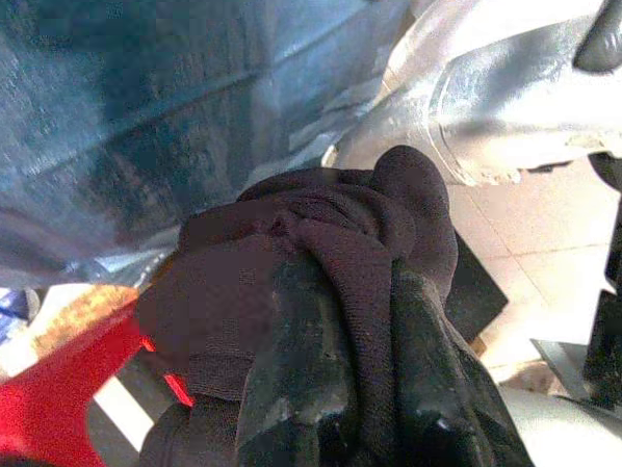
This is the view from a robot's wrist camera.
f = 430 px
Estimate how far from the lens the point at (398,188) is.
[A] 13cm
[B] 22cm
[A] 13cm
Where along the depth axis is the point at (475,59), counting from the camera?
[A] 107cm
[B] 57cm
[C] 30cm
[C] 30cm
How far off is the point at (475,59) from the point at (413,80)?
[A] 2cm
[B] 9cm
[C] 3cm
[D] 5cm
[B] 9cm
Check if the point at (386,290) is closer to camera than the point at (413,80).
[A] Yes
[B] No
[A] Yes
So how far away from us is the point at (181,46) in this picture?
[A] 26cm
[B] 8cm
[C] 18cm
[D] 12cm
[A] 26cm
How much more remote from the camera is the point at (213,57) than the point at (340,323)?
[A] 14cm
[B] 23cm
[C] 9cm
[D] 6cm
[B] 23cm
